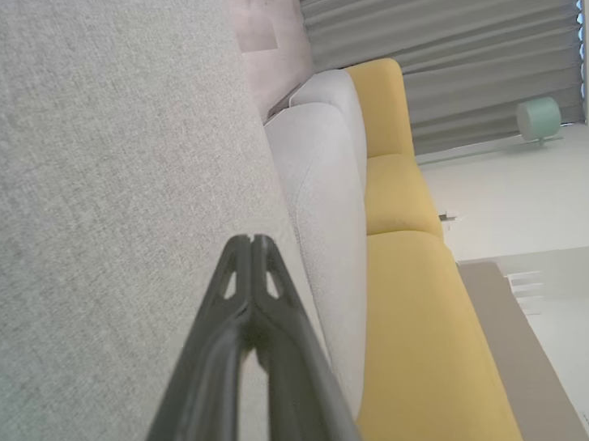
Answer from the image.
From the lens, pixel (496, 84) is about 335.6cm away.
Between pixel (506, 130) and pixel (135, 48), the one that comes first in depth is pixel (135, 48).
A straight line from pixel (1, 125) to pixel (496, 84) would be 381.8cm long.
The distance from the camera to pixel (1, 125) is 11.4cm.
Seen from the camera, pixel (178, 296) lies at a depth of 18.8cm.
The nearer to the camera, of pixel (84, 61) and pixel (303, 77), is pixel (84, 61).
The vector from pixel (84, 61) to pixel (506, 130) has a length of 388.0cm.
